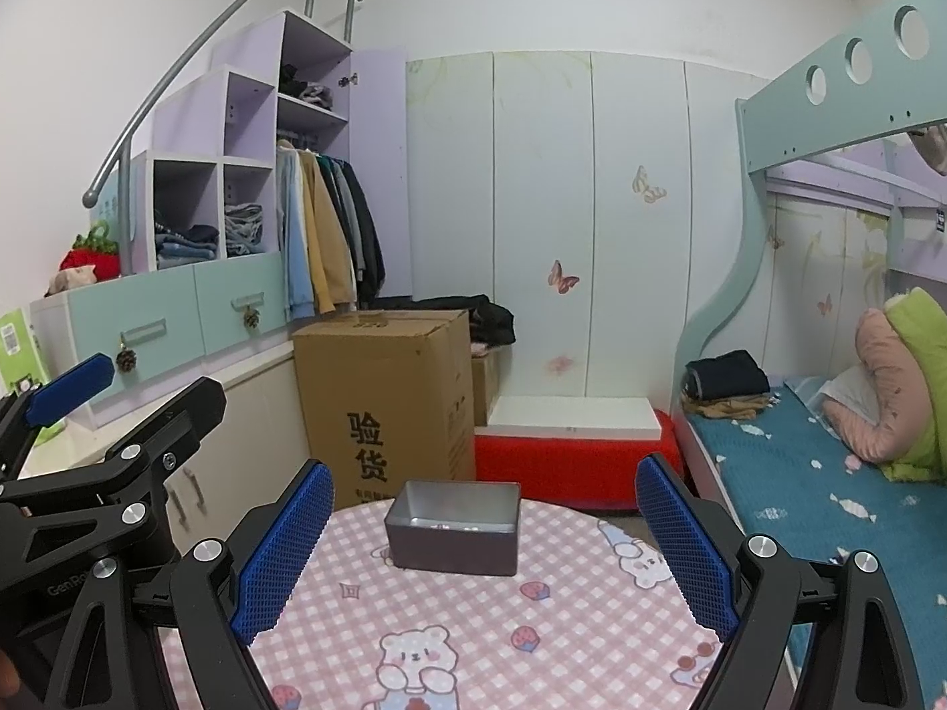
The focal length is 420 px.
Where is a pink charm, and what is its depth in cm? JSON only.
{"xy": [522, 638], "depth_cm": 32.9}
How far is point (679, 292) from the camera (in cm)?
153.9
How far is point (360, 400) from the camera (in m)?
1.107
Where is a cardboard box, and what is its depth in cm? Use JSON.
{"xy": [485, 366], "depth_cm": 148.9}
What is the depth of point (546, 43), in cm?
136.0
